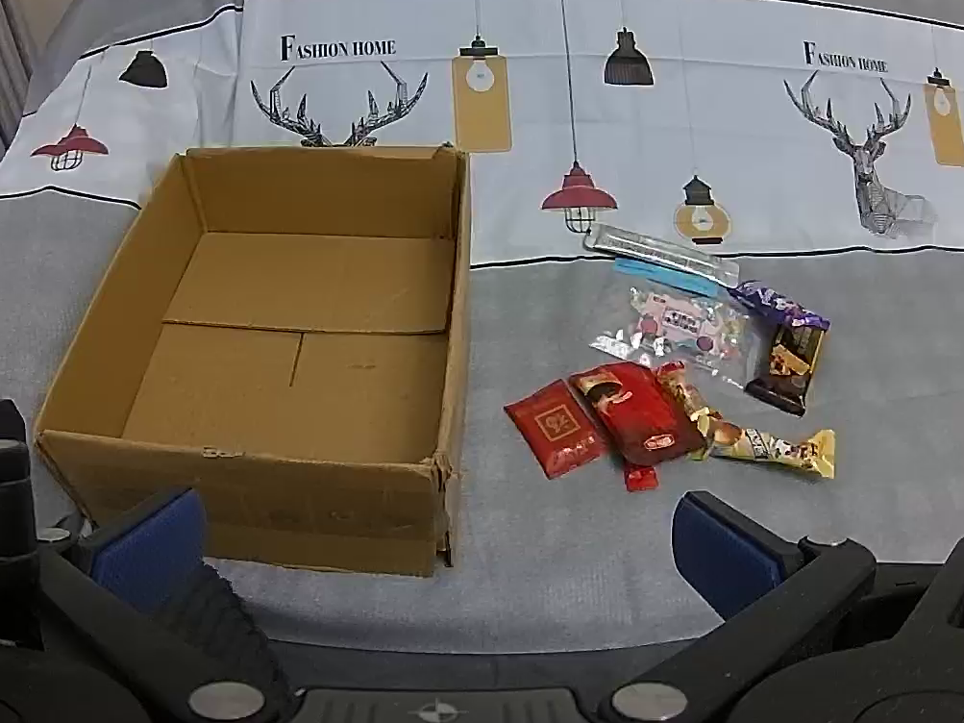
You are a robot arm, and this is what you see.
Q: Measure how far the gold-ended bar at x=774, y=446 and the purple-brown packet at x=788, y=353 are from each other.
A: approx. 11.6 cm
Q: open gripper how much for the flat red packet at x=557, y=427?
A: approx. 5.6 cm
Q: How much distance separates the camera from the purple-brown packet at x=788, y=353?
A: approx. 59.7 cm
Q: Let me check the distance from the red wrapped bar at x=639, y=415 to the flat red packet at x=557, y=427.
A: approx. 6.7 cm
